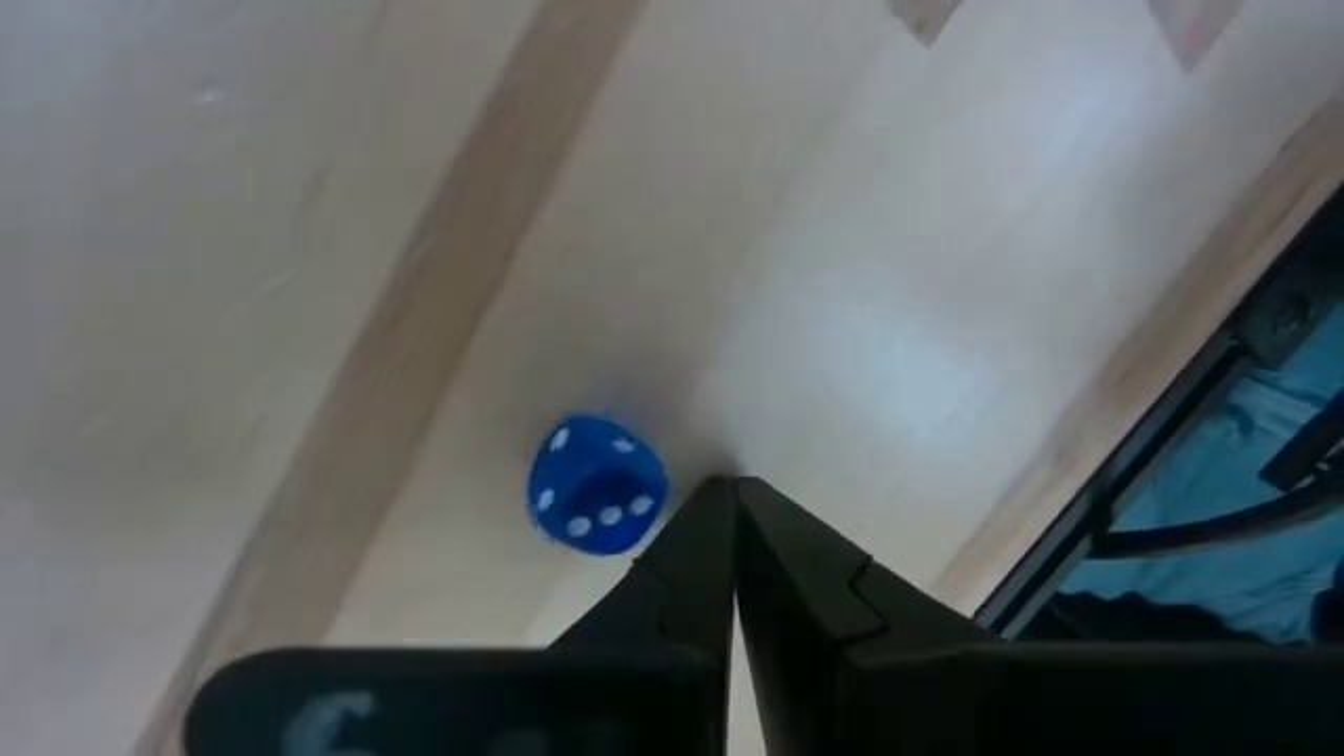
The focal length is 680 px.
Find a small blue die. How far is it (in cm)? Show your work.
Location: (599, 479)
Endpoints: (537, 460), (657, 513)
Apparent size = √((657 - 537)² + (513 - 460)²) = 131 px
Actual size ≈ 1.8 cm
Distance = focal length × actual size / apparent size = 680 × 1.8 / 131 = 9.3 cm
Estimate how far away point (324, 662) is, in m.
0.04
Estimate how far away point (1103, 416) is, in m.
0.13
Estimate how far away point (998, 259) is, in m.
0.10
